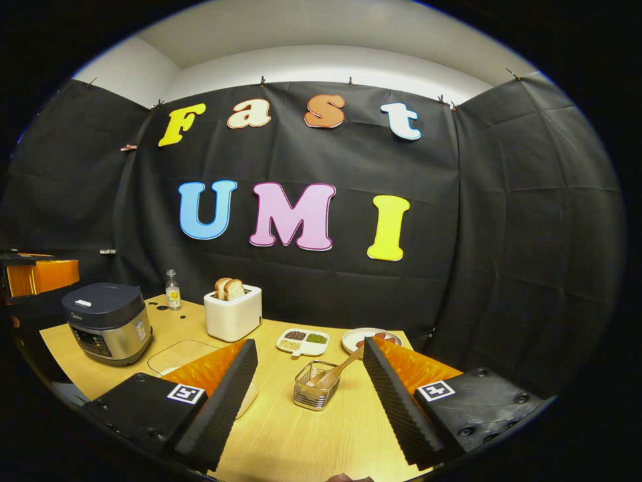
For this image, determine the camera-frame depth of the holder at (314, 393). 31.3 cm
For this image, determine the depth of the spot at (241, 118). 87.4 cm
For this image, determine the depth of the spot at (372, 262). 89.6 cm
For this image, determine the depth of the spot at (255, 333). 66.3 cm
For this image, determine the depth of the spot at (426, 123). 92.4 cm
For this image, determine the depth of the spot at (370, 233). 89.9 cm
